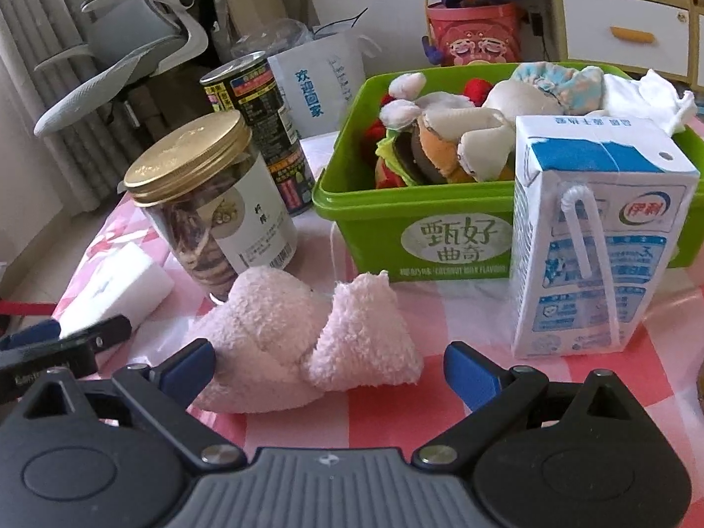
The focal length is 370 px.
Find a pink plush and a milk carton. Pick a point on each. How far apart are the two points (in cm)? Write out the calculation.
Pink plush: at (282, 345), depth ≈ 14.7 cm
Milk carton: at (625, 165), depth ≈ 8.3 cm
Offset across the image ≈ 12.5 cm
Depth offset = 14.7 − 8.3 = 6.4 cm
Distance = √(offset across the image² + depth offset²) = √(12.5² + 6.4²) = 14.0 cm
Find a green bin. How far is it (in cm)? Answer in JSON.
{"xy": [401, 233], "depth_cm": 18.6}
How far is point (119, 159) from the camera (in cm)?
134.2
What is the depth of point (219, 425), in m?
0.178
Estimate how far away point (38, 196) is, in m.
1.239
